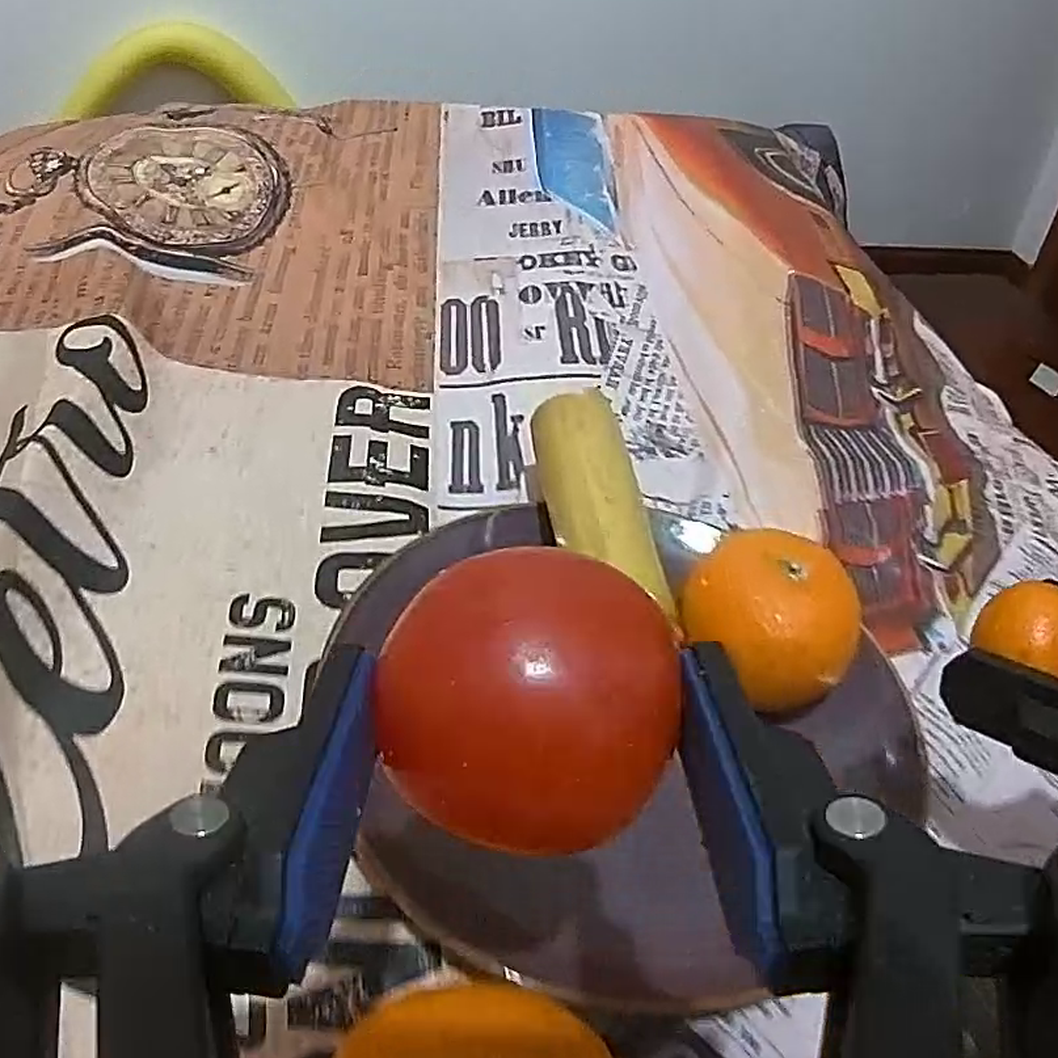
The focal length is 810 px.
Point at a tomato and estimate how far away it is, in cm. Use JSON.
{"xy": [526, 675], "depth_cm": 10.1}
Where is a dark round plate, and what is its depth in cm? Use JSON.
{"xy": [620, 923], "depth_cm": 19.0}
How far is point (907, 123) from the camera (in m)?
1.55
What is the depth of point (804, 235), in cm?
48.8
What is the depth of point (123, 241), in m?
0.36
